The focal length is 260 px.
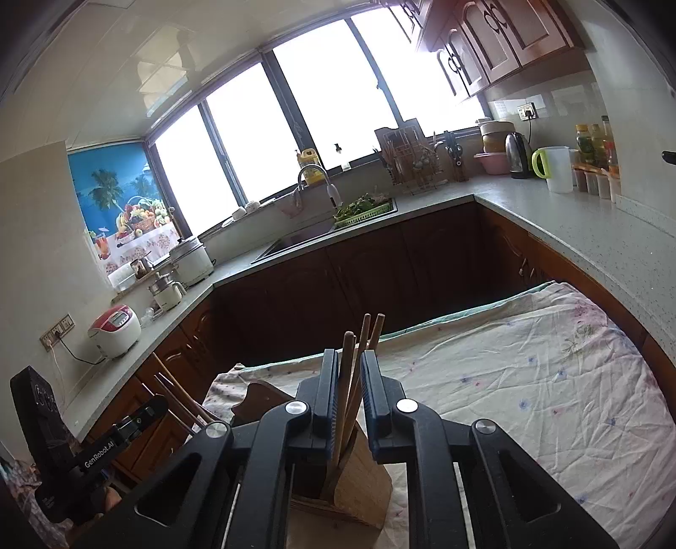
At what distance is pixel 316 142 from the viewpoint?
1613mm

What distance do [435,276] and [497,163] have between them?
0.72 meters

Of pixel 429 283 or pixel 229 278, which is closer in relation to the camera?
pixel 429 283

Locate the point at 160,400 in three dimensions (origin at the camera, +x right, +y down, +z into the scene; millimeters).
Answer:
(-167, 101, 178)

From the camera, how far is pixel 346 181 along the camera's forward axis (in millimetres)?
1517

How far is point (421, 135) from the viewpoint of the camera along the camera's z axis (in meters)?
1.23

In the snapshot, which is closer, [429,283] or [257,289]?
[429,283]

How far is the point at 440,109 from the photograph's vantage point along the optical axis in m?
1.37

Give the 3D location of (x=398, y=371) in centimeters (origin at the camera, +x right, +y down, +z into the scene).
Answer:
(8.6, 12.9, 39.0)

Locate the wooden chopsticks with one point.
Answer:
(356, 381)

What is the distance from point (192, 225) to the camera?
80.53 inches

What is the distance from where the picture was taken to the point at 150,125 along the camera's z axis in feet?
4.97

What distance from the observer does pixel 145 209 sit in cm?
162.4

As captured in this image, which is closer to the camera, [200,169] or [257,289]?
[257,289]

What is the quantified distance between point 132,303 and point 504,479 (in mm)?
1861

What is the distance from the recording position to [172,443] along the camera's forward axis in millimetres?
809

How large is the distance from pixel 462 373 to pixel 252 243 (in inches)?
70.24

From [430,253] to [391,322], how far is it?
1.374ft
